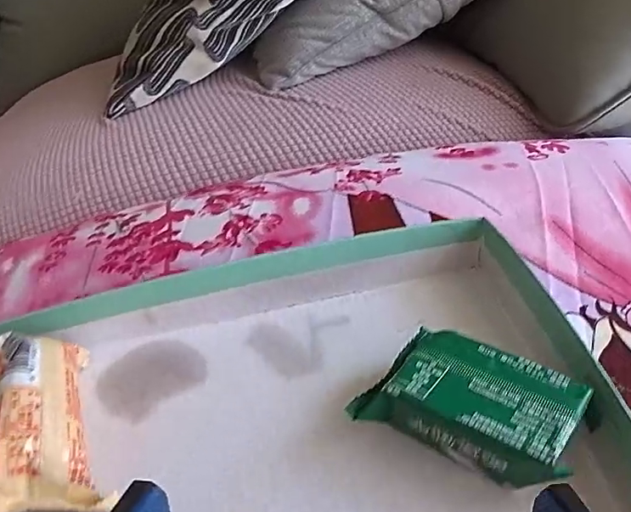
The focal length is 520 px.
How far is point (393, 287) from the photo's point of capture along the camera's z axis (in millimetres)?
255

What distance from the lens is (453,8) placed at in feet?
1.54

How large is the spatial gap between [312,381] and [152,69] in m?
0.38

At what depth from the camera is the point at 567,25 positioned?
1.325 ft

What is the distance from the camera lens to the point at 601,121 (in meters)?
0.39

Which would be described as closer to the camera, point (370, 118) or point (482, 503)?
point (482, 503)

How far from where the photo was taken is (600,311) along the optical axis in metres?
0.23

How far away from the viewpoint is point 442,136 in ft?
1.34

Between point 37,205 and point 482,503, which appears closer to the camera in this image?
point 482,503

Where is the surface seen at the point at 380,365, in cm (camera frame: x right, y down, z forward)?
(2.8, 4.6, 21.7)

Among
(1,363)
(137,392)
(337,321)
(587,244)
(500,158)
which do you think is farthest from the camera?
(500,158)

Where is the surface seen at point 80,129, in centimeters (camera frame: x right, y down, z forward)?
(-23.3, -13.3, 47.6)

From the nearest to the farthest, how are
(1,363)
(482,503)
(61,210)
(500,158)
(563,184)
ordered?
1. (482,503)
2. (1,363)
3. (563,184)
4. (500,158)
5. (61,210)

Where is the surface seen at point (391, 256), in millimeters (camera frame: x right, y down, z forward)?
(37, 0, 251)

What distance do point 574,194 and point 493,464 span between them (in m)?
0.21

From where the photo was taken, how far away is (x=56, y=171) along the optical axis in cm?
42.8

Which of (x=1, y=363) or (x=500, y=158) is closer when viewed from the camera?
(x=1, y=363)

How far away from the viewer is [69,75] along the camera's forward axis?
782 millimetres

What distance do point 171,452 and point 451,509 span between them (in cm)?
11.2

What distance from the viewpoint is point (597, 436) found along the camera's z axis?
0.16 m

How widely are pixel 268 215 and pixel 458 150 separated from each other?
14.7 centimetres

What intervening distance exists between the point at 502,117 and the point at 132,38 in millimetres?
371

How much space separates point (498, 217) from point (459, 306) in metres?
0.08
